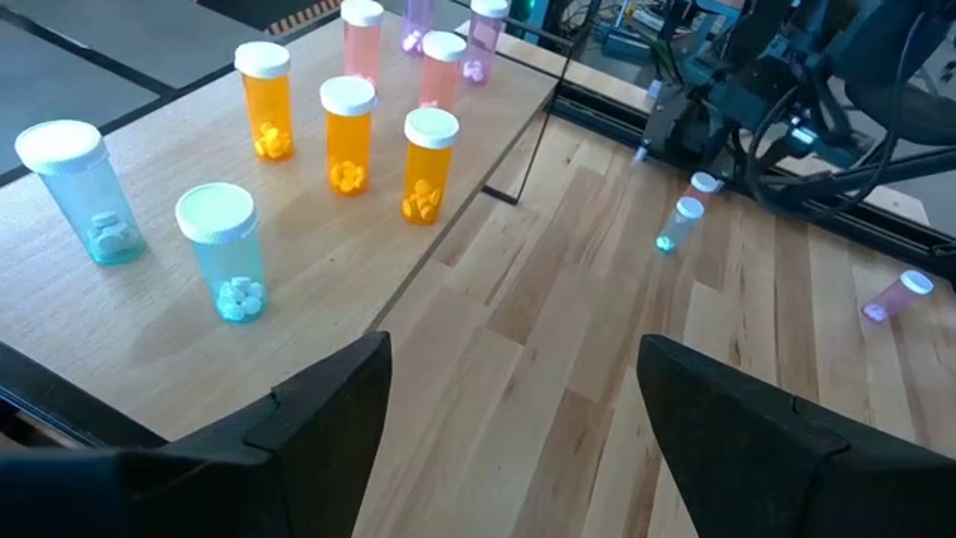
Prompt: Assume the gripper stays where it is. Does the white cap at (217, 218) need to move right to align with it? True or false?
Response: True

Prompt: Using the white cap at (217, 218) as the origin, is the pink medicine bottle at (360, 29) up or down along the image's vertical axis?
Response: Up

Prompt: Tell me whether the pink medicine bottle has to head closer to the camera or farther from the camera to reach the white cap at (217, 218).
Response: Closer

Prompt: Which way do we move the pink medicine bottle to line it up with the gripper, right or left in the photo?
Response: Right

